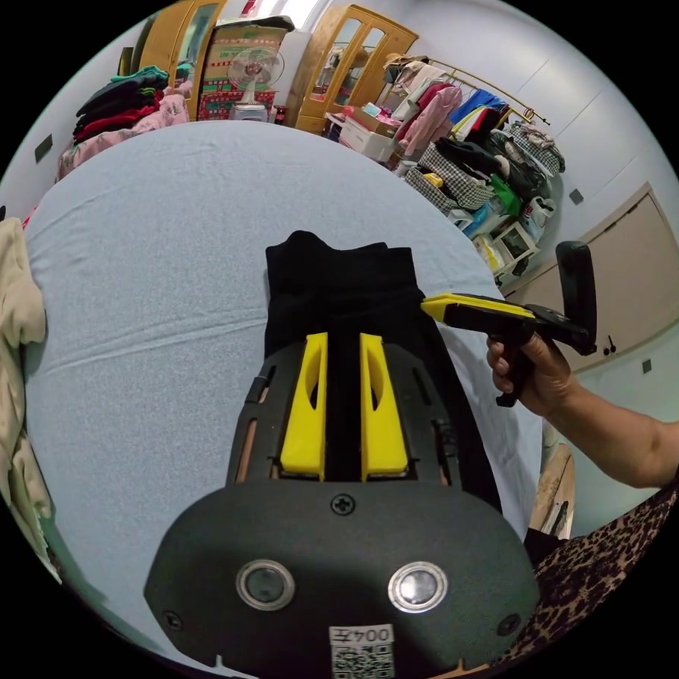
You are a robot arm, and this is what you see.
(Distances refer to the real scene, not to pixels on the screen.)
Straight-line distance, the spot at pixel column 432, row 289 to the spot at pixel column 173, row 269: 12.7 inches.
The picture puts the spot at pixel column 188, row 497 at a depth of 4.4 inches.
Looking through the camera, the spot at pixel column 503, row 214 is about 40.8 inches away.
